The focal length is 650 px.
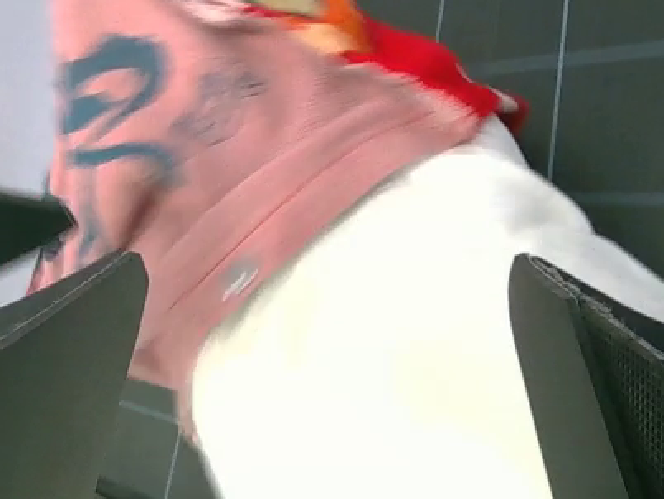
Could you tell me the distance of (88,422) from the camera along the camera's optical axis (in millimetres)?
120

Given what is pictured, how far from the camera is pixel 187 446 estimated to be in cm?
60.9

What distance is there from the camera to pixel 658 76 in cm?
43.8

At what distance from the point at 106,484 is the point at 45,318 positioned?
0.626m

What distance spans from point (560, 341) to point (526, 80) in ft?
1.389

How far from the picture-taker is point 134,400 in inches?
26.19

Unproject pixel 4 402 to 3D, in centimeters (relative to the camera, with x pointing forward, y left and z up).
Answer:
(9.1, 4.6, -2.1)

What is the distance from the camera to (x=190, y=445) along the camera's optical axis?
60.7cm

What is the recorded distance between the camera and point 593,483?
0.101 m

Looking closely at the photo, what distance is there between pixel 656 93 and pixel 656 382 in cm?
41.6

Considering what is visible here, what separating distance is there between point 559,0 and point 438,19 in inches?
4.21

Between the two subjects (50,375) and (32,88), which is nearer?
(50,375)

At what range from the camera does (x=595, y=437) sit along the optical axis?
0.100 meters

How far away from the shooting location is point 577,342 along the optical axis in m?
0.107

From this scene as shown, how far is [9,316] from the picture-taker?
0.339 feet

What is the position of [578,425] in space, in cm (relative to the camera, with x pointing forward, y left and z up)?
(10.7, -4.0, -2.8)

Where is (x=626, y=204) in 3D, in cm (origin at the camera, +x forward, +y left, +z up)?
(43.2, -19.8, 3.1)

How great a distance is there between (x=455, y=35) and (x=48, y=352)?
1.668 ft
